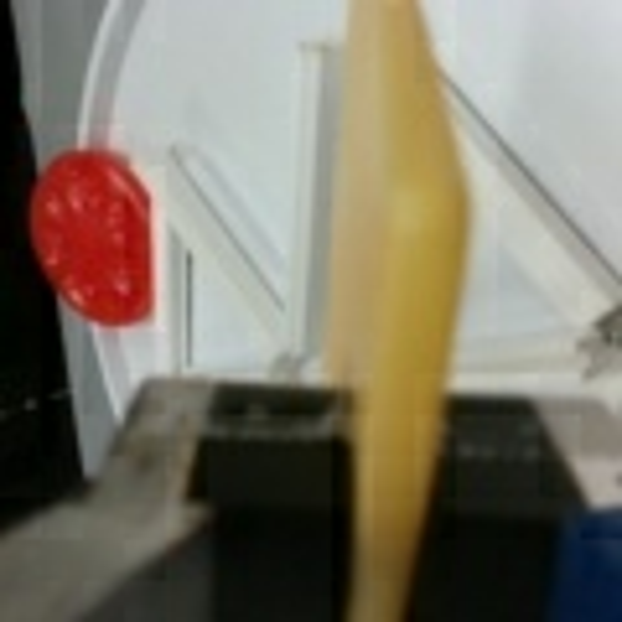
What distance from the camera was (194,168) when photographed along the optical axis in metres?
0.25

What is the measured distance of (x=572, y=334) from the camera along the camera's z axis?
0.16m

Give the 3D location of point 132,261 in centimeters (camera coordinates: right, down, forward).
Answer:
(-7.3, -2.6, 28.0)

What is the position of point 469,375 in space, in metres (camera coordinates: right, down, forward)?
(0.033, 0.010, 0.194)

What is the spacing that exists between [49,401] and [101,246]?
26.5 cm

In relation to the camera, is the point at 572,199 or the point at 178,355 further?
the point at 178,355

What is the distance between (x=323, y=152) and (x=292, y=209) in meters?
0.02

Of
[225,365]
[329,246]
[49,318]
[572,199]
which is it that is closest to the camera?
[572,199]

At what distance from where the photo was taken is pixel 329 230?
0.655 feet

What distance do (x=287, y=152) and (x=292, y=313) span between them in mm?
46

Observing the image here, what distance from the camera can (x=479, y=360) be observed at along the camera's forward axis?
190 millimetres

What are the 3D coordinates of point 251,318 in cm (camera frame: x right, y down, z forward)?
(-2.4, -0.5, 22.2)

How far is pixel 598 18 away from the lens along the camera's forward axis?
0.15m

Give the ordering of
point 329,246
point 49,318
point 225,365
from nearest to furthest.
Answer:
point 329,246, point 225,365, point 49,318

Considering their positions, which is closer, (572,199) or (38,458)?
(572,199)

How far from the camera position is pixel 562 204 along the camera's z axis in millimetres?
161

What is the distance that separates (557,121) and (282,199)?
89 mm

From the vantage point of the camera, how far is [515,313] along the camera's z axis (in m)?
0.17

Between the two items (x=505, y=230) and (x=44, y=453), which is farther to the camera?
(x=44, y=453)

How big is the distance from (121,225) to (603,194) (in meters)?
0.18

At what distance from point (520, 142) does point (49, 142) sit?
40.5 centimetres

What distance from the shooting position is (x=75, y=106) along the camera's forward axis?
46.2 centimetres

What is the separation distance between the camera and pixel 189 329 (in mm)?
284
